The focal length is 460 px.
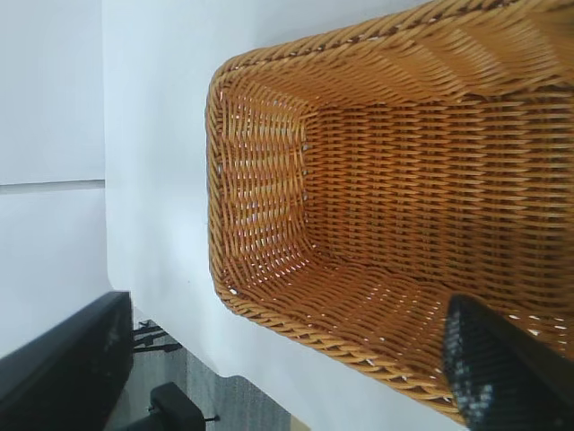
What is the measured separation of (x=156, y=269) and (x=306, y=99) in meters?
0.346

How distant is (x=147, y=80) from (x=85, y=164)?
210mm

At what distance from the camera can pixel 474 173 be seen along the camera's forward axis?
275 mm

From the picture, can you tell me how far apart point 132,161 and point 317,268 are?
1.229 ft

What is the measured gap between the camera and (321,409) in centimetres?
38.5

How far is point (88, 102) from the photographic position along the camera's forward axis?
68.6 centimetres

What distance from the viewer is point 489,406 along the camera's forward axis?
3.77 inches

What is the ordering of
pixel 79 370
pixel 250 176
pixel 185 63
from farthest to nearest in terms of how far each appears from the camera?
pixel 185 63
pixel 250 176
pixel 79 370

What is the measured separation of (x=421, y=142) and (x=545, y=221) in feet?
0.287

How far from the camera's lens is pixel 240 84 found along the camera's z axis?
12.73 inches

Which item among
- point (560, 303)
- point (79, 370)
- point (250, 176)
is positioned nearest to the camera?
point (79, 370)

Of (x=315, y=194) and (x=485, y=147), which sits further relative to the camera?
(x=315, y=194)

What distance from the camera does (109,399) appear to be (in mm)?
102

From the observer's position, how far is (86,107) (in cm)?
68.6

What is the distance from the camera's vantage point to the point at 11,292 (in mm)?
686

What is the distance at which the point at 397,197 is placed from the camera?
31.3cm

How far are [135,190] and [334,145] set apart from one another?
0.364 m

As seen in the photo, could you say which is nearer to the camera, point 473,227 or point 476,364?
point 476,364

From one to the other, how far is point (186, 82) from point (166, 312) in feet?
0.927

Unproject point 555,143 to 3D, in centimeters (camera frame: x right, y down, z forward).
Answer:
(14.0, -3.3, 24.4)

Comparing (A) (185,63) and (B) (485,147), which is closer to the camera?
(B) (485,147)

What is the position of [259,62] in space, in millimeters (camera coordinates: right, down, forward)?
(-19, -90, 289)

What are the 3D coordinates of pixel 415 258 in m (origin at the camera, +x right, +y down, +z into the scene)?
(0.084, 0.035, 0.307)
